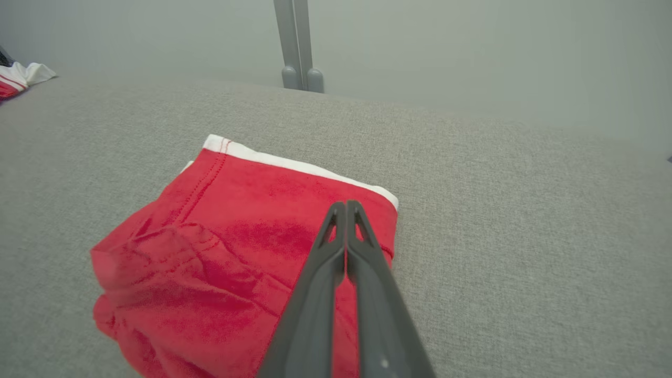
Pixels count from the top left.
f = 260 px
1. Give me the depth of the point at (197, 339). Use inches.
4.5 inches, roughly.
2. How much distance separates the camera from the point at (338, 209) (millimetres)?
It's 97 millimetres away.
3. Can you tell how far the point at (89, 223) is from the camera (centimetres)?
Close to 20.5 centimetres.
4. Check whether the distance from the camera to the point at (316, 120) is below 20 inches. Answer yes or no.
yes
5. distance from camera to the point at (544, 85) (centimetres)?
I'd estimate 54.6 centimetres.
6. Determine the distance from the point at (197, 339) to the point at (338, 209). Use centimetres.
Looks like 8.9 centimetres.
